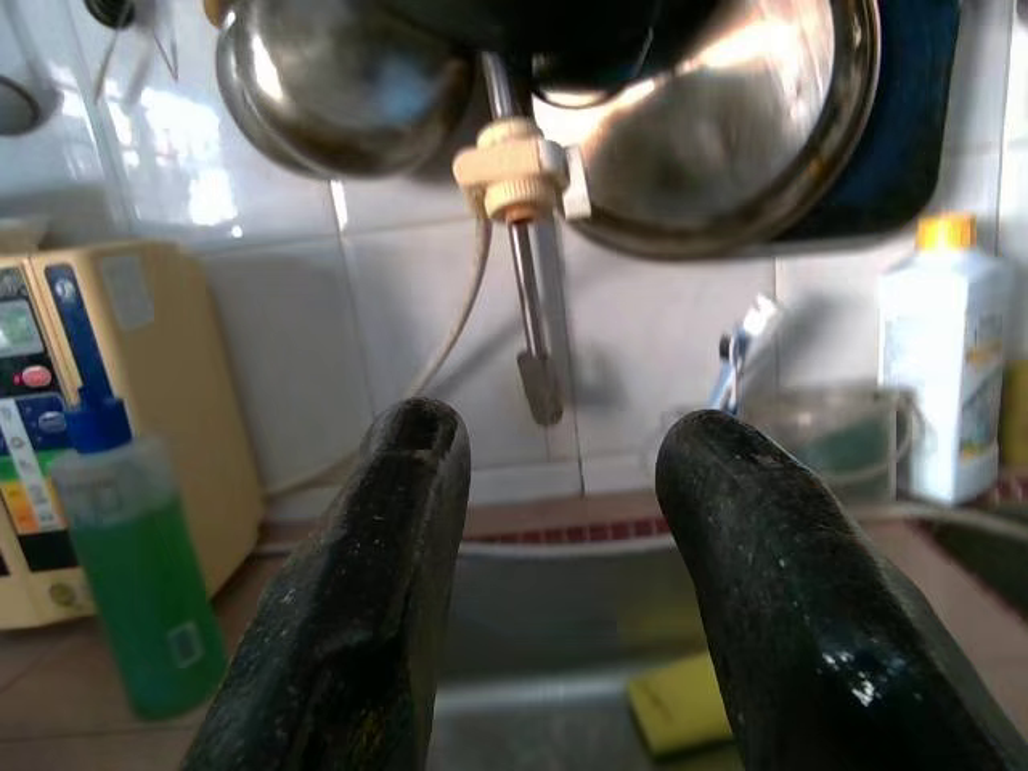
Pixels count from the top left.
Question: How far does the green soap bottle at pixel <116, 481> extend at its longest? Give it in inches.
Answer: 7.9 in

Question: Quick one: depth of the green soap bottle at pixel <116, 481>? Give it in inches.
Answer: 14.4 in

